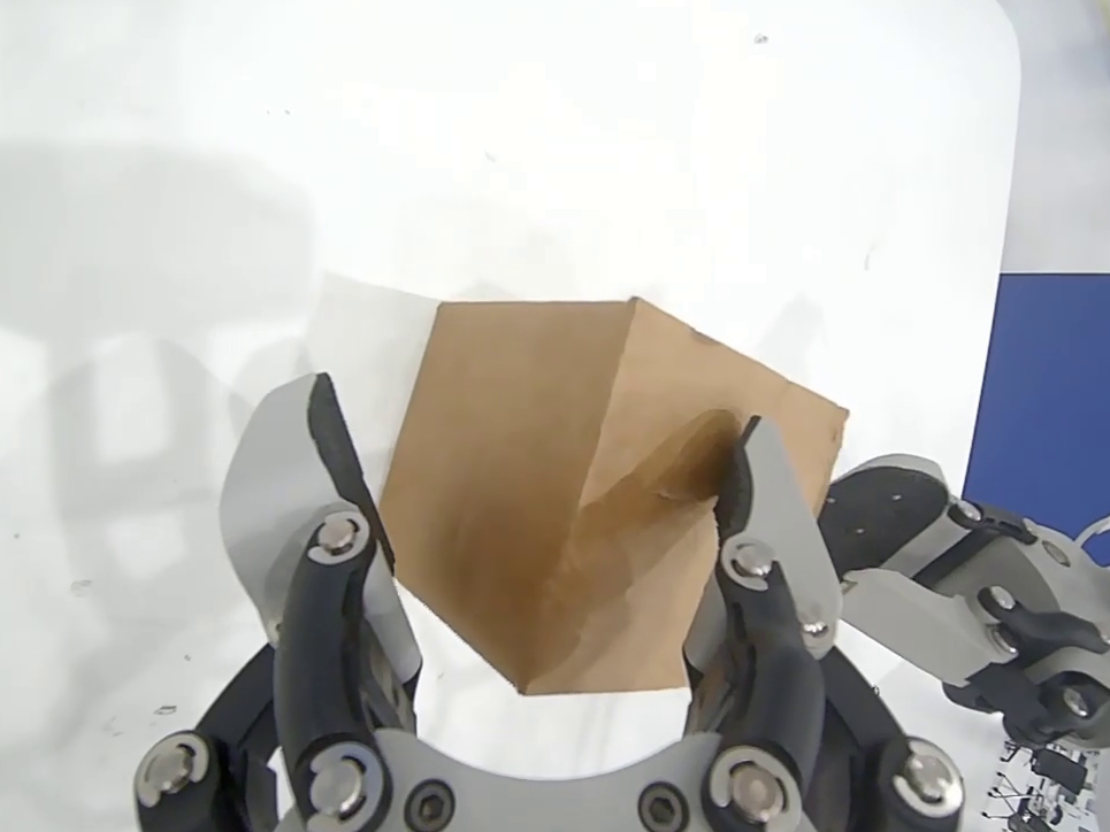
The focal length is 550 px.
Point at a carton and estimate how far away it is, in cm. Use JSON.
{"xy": [540, 497], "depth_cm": 11.2}
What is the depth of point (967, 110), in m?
0.393
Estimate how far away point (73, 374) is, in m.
0.114
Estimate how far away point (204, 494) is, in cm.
13.5
